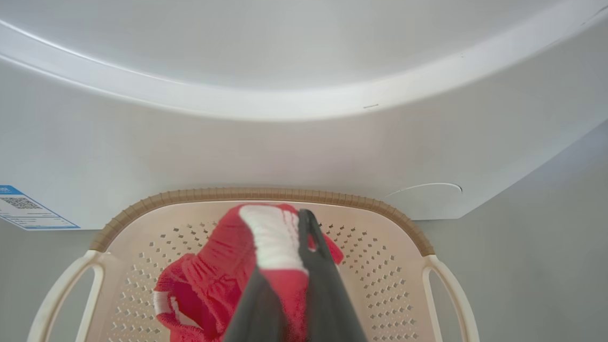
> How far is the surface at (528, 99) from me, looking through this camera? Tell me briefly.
About 0.167m from the camera.
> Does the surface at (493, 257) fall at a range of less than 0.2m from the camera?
no
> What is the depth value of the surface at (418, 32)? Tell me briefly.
Close to 0.138m.
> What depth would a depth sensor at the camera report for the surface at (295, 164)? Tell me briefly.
Looks like 0.208m.
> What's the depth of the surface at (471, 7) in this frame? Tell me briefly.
Somewhere near 0.128m.
